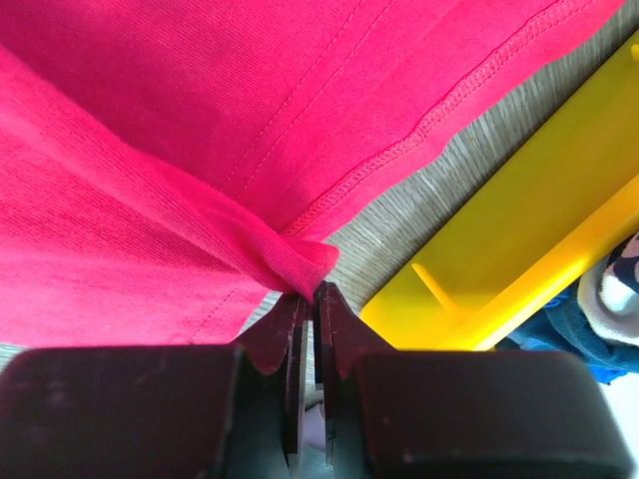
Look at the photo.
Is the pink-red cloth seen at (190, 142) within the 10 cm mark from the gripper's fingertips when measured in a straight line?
Yes
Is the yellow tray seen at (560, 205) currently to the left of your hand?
No
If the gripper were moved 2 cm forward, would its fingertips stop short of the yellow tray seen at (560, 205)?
Yes
